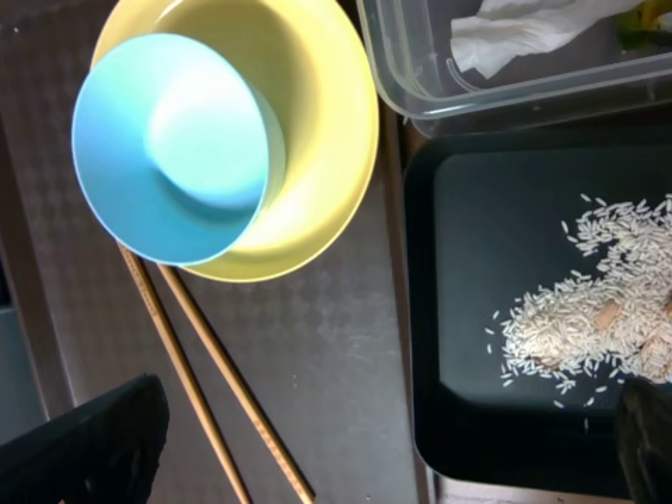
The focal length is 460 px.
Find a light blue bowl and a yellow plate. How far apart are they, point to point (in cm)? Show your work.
Light blue bowl: at (179, 154), depth ≈ 28.9 cm
Yellow plate: at (287, 41), depth ≈ 25.9 cm
Offset in the image plane ≈ 9.5 cm
Depth offset = 28.9 − 25.9 = 3.0 cm
Distance = √(offset in the image plane² + depth offset²) = √(9.5² + 3.0²) = 10.0 cm
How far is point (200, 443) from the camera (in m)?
0.34
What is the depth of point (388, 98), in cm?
15.6
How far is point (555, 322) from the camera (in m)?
0.25
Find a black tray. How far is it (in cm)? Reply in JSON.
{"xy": [493, 184], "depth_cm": 24.9}
